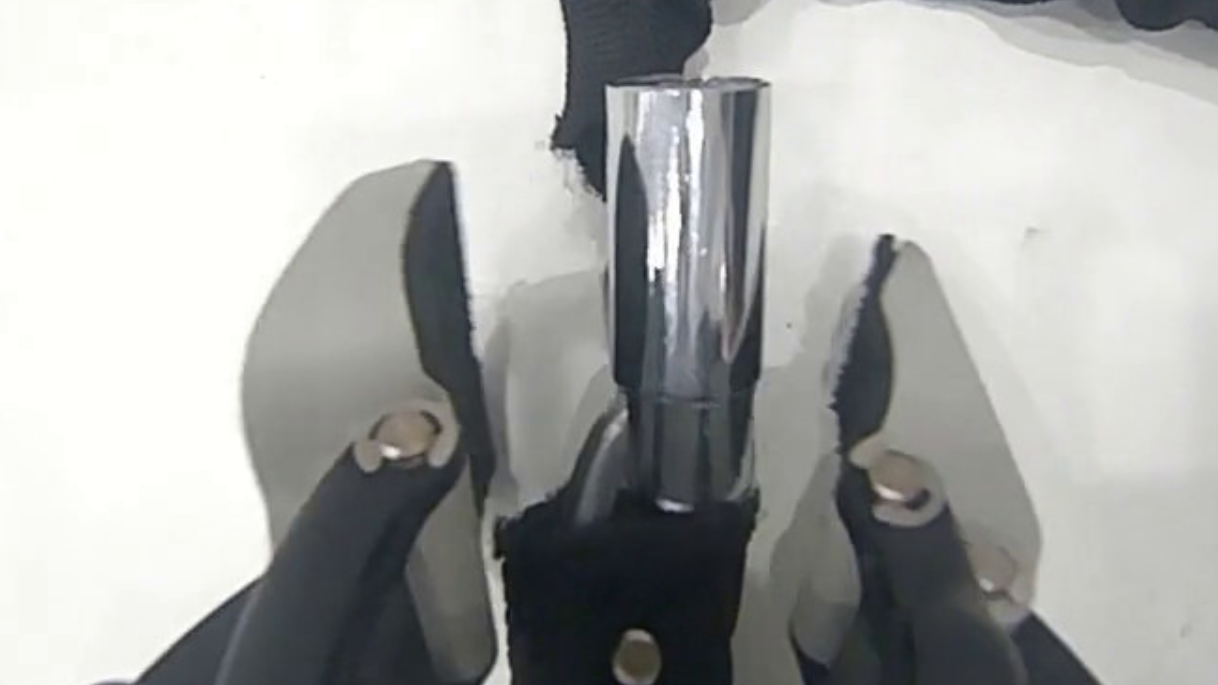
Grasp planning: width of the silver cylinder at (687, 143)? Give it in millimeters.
approximately 18 mm
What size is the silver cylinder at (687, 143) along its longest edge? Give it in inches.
approximately 1.9 in
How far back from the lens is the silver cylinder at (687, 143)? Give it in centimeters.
approximately 10.2 cm
